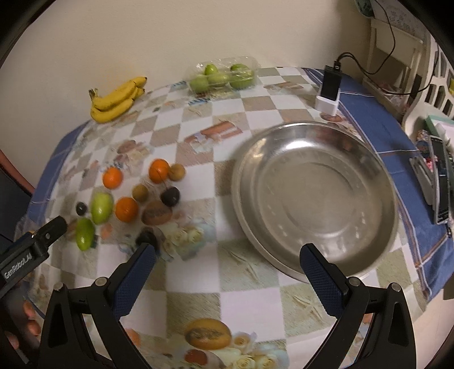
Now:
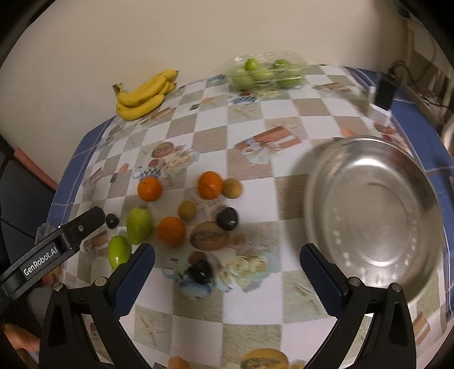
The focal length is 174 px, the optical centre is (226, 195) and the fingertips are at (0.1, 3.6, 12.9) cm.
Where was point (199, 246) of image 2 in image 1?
[148, 222]
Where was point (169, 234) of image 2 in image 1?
[123, 212]
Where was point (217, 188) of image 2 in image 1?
[163, 172]
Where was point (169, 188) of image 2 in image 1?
[128, 177]
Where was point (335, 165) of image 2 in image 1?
[268, 148]
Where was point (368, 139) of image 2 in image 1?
[304, 123]
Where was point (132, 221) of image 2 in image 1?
[95, 204]
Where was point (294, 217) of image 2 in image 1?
[228, 193]
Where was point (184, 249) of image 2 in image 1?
[136, 226]
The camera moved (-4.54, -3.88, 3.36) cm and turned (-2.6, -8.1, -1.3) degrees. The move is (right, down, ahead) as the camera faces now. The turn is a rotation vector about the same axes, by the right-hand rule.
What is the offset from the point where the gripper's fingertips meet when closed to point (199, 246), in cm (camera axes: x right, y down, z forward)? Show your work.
Same point in image 1: (148, 222)
Lens distortion: small
Corrected for the turn = (148, 222) rotated by (2.6, 8.1, 1.3) degrees = (176, 211)
Parallax in y = 211 - 246 = -35 px
Pixels from centre = 211 - 195 = 16 px
Depth = (focal length · move down - pixels from centre · move ahead) / parallax = (174 · (-3.88) - 16 · 3.36) / (-35) = (-675.12 - 53.76) / (-35) = -728.88 / (-35) = 20.8 cm
Right of the camera ≈ -3.3 cm
Down from the camera ≈ 6.3 cm
From the fingertips = (right, down, depth) - fingertips = (-3.3, 6.3, 20.8) - (0.1, 3.6, 12.9) = (-3.4, 2.7, 7.9) cm
Between the fingers? no
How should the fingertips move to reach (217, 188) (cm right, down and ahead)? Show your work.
Same point in image 1: (163, 172)
Lens distortion: too large to triangulate
Depth ≈ 21.9 cm
Right of the camera = (x - centre x) · depth / focal length = (217 - 226) · 21.9 / 174 = -1.1 cm
Down from the camera = (y - centre y) · depth / focal length = (188 - 195) · 21.9 / 174 = -0.9 cm
From the fingertips = (right, down, depth) - fingertips = (-1.1, -0.9, 21.9) - (0.1, 3.6, 12.9) = (-1.2, -4.5, 9.0) cm
Between the fingers? no
